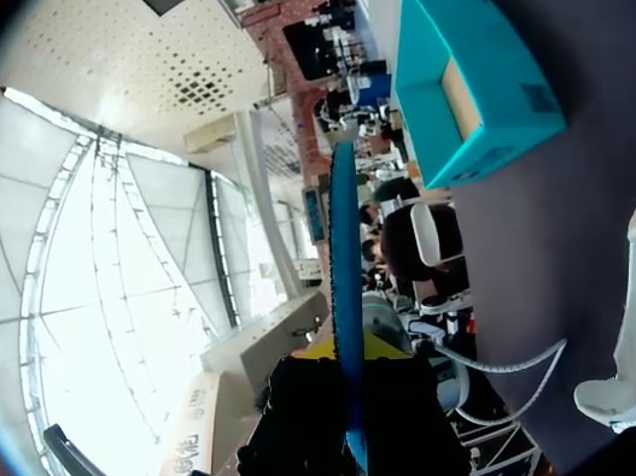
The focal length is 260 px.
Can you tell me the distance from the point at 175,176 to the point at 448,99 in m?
8.021

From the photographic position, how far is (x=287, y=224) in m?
8.048

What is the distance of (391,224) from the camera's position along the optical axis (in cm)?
170.4

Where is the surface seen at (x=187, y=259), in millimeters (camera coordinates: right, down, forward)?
(-3710, 594, 6511)

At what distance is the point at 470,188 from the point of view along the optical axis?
585 millimetres

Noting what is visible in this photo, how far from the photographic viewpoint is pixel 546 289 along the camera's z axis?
303 millimetres

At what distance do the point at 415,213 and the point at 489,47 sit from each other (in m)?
1.418

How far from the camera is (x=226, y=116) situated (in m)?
6.551

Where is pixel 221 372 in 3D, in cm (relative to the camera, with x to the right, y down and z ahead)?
(-236.3, 310.3, 505.1)

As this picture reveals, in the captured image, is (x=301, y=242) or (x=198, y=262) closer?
(x=198, y=262)

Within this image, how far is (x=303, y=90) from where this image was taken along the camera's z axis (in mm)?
6035

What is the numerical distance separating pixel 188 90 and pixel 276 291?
6624mm

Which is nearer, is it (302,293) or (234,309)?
(234,309)

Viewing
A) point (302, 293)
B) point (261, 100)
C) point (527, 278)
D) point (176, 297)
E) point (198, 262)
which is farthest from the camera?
point (302, 293)

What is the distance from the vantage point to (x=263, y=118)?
6.385m

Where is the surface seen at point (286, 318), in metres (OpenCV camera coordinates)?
(-0.926, 2.265, 6.906)

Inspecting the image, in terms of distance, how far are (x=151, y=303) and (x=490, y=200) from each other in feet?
20.032

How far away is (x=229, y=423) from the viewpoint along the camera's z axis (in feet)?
12.015

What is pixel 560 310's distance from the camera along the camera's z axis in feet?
0.848

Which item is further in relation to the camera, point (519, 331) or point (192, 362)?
point (192, 362)

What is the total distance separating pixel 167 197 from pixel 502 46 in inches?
306.51

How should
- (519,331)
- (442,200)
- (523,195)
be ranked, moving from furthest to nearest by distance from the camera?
(442,200)
(519,331)
(523,195)

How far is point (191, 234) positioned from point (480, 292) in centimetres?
750.2
